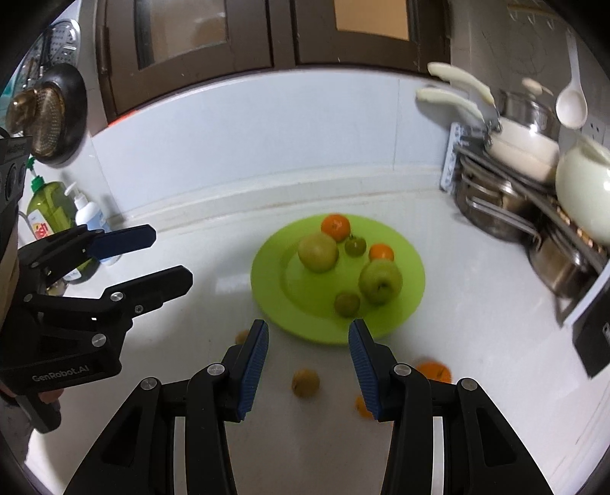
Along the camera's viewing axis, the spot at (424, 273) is 0.272 metres out.
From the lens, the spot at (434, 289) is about 0.277 metres away.
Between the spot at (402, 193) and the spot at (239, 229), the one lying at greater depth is the spot at (402, 193).
